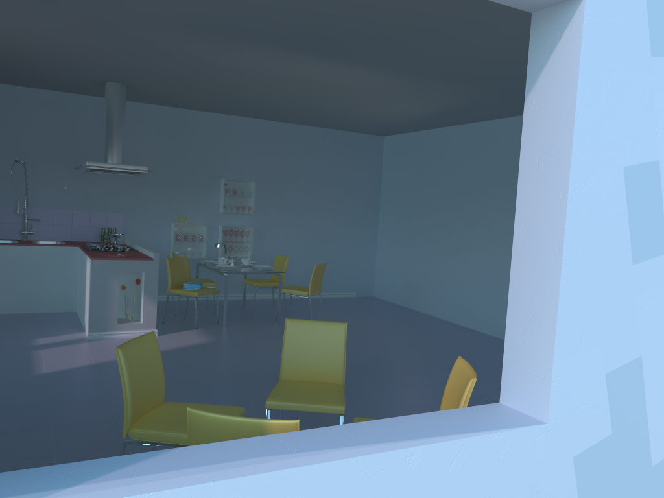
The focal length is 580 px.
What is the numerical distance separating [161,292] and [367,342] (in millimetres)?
3081

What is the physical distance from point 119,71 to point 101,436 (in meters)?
3.62

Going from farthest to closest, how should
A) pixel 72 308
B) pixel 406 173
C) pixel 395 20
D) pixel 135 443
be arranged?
pixel 406 173 → pixel 72 308 → pixel 395 20 → pixel 135 443

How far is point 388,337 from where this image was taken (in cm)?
613

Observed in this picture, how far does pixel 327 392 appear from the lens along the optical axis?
2.96m

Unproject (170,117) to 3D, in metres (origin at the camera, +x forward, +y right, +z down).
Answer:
(7.35, -2.06, -1.68)

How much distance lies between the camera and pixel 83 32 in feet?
13.8

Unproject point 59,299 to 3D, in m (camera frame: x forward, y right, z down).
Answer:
(6.38, -3.02, 0.56)

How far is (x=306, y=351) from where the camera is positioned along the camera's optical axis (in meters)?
3.16

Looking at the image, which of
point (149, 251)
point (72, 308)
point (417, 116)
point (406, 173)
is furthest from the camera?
point (406, 173)

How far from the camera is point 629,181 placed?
182 cm

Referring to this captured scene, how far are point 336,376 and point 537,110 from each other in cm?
186

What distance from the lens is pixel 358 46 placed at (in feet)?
13.6

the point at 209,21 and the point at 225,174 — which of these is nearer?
the point at 209,21

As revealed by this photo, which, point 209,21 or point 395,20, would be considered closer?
point 395,20

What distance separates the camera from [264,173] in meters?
8.02

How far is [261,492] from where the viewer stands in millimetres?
1303

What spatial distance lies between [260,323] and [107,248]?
71.9 inches

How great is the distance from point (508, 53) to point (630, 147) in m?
2.54

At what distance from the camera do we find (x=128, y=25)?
398 centimetres

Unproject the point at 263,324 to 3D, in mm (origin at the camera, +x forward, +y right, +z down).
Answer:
(6400, -761, 841)

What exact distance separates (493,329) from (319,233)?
9.97ft

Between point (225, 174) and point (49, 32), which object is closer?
point (49, 32)
